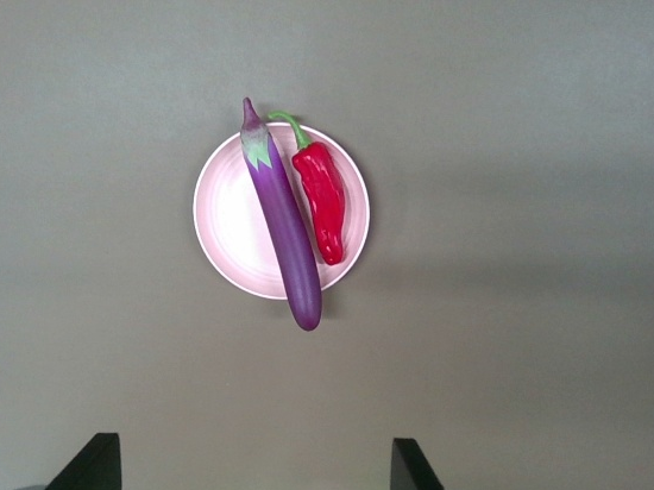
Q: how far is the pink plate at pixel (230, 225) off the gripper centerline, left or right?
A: For the pink plate at pixel (230, 225): 5.5 centimetres left.
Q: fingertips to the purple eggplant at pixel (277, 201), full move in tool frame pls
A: The TCP reaches the purple eggplant at pixel (277, 201) after a tool-frame translation of 0.2 centimetres right, 12.6 centimetres up and 32.2 centimetres forward.
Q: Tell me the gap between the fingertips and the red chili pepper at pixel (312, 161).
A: Looks like 36.4 centimetres.
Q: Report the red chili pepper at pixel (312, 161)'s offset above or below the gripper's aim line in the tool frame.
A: The gripper's vertical error to the red chili pepper at pixel (312, 161), expressed in its own frame, is 16.7 centimetres up.
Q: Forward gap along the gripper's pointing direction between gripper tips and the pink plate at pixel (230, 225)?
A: 38.4 centimetres from the fingertips.
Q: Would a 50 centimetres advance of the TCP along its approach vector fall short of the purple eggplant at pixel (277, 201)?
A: No
